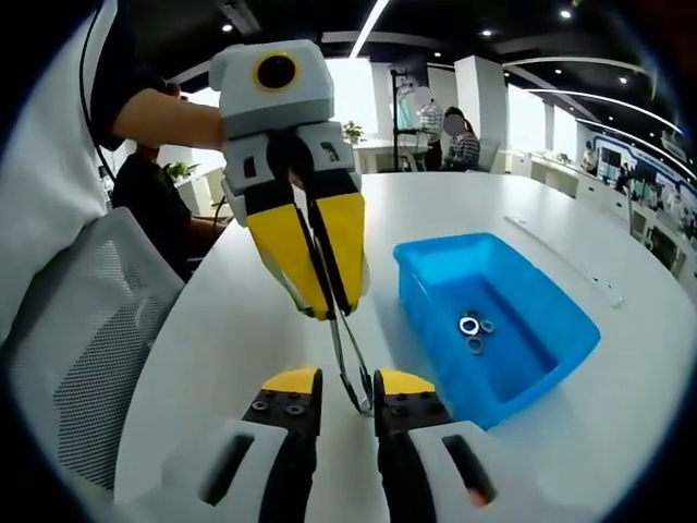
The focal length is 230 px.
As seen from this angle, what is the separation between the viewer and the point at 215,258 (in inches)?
12.87

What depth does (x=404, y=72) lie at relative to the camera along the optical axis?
136.1 cm

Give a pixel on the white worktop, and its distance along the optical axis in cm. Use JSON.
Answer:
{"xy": [241, 328], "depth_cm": 20.1}

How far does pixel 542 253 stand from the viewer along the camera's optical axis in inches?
10.50

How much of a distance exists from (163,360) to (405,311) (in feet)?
0.816

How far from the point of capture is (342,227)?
0.290 ft

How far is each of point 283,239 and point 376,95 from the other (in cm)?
456.4

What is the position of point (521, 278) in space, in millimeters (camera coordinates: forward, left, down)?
(175, -163, 11)

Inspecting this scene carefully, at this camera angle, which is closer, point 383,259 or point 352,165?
point 352,165

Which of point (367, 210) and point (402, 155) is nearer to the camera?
point (367, 210)

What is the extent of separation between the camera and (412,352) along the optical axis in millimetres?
168

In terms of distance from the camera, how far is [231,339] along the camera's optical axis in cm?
18.9

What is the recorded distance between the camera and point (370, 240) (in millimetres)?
331

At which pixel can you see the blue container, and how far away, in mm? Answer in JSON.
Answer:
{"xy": [512, 339], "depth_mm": 157}

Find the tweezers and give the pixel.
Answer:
(346, 349)

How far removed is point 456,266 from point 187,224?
0.806 m

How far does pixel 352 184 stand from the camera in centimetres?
10.2

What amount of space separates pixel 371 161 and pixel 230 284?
2.883 metres

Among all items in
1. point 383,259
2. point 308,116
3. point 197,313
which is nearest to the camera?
point 308,116

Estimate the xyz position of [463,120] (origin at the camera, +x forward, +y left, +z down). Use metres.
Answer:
(1.657, -1.070, -1.376)
